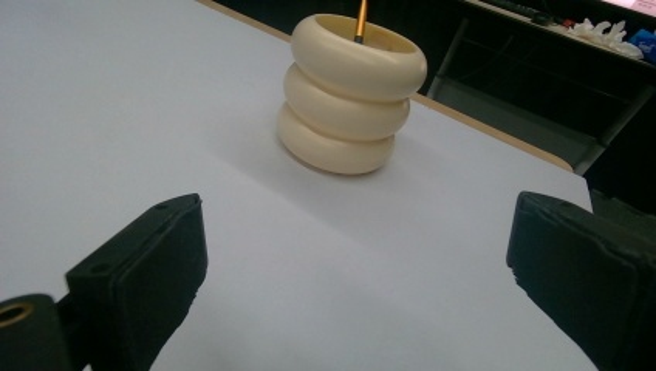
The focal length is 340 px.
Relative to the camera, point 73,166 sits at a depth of 20.8 centimeters.
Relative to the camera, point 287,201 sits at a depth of 23.3 centimeters.
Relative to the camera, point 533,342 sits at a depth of 19.4 centimeters.
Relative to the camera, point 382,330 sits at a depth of 17.5 centimeters.
